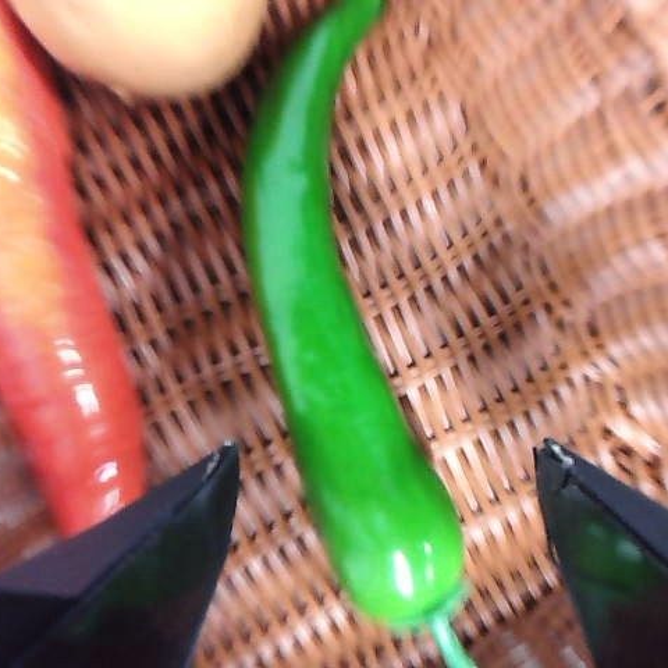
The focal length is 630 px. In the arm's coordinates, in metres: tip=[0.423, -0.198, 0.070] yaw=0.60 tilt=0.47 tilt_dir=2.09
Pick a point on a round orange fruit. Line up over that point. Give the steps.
Round orange fruit: pixel (144, 35)
Where the gripper would land: (388, 458)
Error right in the picture ≈ -0.052 m
Error up in the picture ≈ 0.092 m
Picture right, in the arm's axes = (cos(yaw), sin(yaw)) = (cos(0.60), sin(0.60)) = (0.825, 0.565)
Picture up, in the arm's axes = (-sin(yaw), cos(yaw)) = (-0.565, 0.825)
Move = error right · picture right + error up · picture up = -0.052 · (0.825, 0.565) + 0.092 · (-0.565, 0.825) = (-0.095, 0.047) m
New position = tip + move = (0.423, -0.198) + (-0.095, 0.047) = (0.328, -0.151) m
Length of the move = √((-0.095)² + 0.047²) = 0.106 m
Lined up before moving (within 0.02 m)? 0.106 ≥ 0.02, so no
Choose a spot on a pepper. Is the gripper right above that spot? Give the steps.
Pepper: pixel (331, 362)
Where the gripper would land: (388, 458)
Error right in the picture ≈ -0.013 m
Error up in the picture ≈ 0.022 m
Picture right, in the arm's axes = (cos(yaw), sin(yaw)) = (cos(0.60), sin(0.60)) = (0.825, 0.565)
Picture up, in the arm's axes = (-sin(yaw), cos(yaw)) = (-0.565, 0.825)
Move = error right · picture right + error up · picture up = -0.013 · (0.825, 0.565) + 0.022 · (-0.565, 0.825) = (-0.023, 0.011) m
New position = tip + move = (0.423, -0.198) + (-0.023, 0.011) = (0.400, -0.187) m
Length of the move = √((-0.023)² + 0.011²) = 0.025 m
Lined up (within 0.02 m)? 0.025 ≥ 0.02, so no
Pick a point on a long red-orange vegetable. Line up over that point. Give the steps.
Long red-orange vegetable: pixel (39, 308)
Where the gripper would land: (388, 458)
Error right in the picture ≈ -0.078 m
Error up in the picture ≈ 0.035 m
Picture right, in the arm's axes = (cos(yaw), sin(yaw)) = (cos(0.60), sin(0.60)) = (0.825, 0.565)
Picture up, in the arm's axes = (-sin(yaw), cos(yaw)) = (-0.565, 0.825)
Move = error right · picture right + error up · picture up = -0.078 · (0.825, 0.565) + 0.035 · (-0.565, 0.825) = (-0.084, -0.015) m
New position = tip + move = (0.423, -0.198) + (-0.084, -0.015) = (0.339, -0.213) m
Length of the move = √((-0.084)² + (-0.015)²) = 0.085 m
Lined up before moving (within 0.02 m)? 0.085 ≥ 0.02, so no
